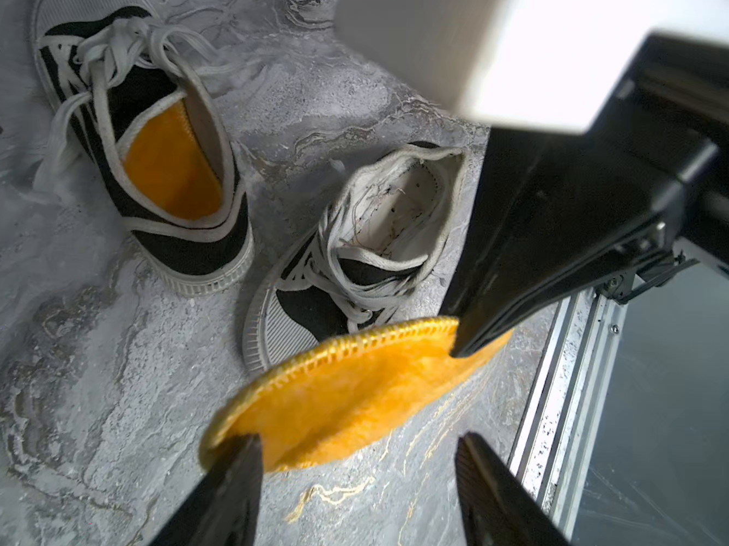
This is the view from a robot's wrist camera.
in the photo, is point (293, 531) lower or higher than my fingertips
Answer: Lower
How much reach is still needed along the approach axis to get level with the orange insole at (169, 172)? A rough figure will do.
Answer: Roughly 194 millimetres
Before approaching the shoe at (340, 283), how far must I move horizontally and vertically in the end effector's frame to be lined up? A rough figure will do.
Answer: 15 millimetres to the left, then 40 millimetres down
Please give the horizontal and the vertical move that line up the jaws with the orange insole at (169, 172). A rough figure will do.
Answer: 138 millimetres to the left, then 15 millimetres up
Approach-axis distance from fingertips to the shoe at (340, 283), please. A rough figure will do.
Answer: Roughly 144 millimetres
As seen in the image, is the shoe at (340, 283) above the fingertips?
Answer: Yes
